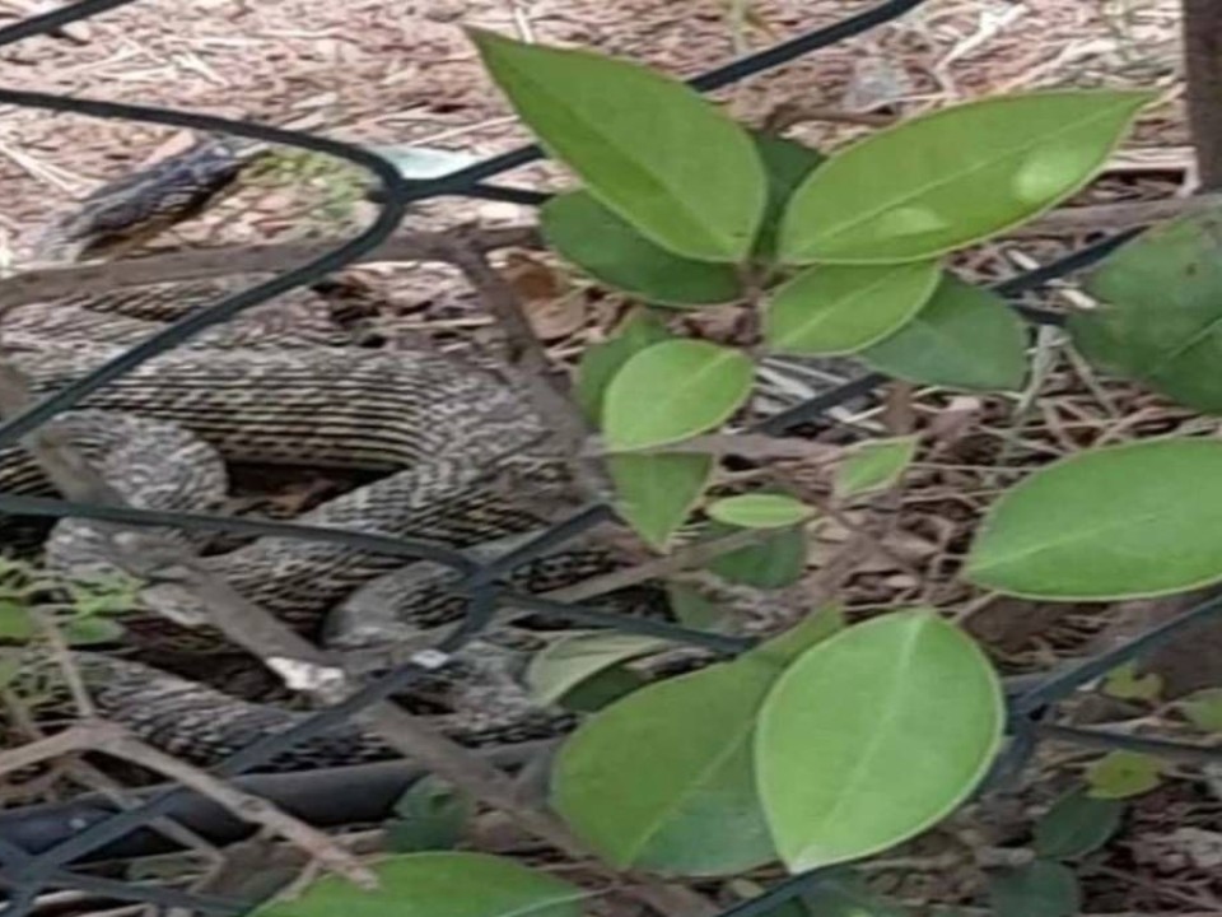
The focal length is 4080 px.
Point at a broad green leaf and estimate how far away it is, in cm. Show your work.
Position in the image: (952, 175)
Opposite edges: (783, 237), (1153, 97)
Apparent size = sqrt((1153 - 783)**2 + (237 - 97)**2) = 396 px
Actual size ~ 7.8 cm
Distance from the camera = focal length * actual size / apparent size = 4080 * 7.8 / 396 = 80.4 cm
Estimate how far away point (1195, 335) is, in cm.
88.9
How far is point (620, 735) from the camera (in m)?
0.877
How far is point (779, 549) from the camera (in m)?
0.955
